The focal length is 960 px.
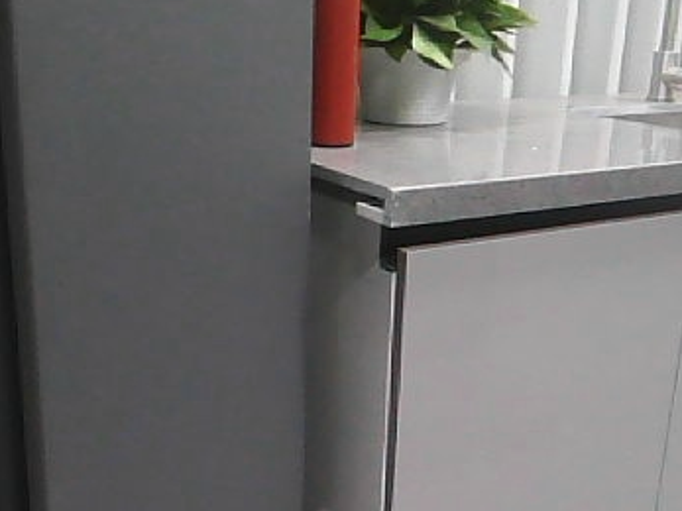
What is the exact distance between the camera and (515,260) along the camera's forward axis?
3.898 feet

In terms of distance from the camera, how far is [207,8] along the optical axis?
2.515 feet

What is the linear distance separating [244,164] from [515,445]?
2.112ft

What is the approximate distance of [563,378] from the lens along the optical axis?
1284 millimetres

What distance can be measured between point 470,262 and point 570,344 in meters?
0.227

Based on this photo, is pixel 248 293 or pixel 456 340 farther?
pixel 456 340

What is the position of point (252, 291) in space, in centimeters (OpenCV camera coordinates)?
(-7.6, 3.1, 82.1)

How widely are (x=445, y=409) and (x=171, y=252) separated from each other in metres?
0.521

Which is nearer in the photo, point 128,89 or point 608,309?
point 128,89

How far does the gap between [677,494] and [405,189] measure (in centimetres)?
78.4

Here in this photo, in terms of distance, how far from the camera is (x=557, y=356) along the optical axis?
126.8cm

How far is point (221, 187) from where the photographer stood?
788mm

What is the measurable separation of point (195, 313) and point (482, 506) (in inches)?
24.55

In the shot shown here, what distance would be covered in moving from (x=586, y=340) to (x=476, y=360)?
19.4 centimetres

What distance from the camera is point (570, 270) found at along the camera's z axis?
1246mm

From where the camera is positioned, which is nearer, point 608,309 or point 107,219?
point 107,219

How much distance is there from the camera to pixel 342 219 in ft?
3.709

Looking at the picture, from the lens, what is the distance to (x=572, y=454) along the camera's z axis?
133.3cm

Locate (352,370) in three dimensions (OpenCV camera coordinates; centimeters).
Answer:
(1.5, 14.1, 117.0)

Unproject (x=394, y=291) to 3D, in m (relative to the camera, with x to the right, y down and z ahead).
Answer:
(0.059, 0.041, 1.076)

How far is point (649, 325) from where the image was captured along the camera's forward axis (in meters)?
1.357
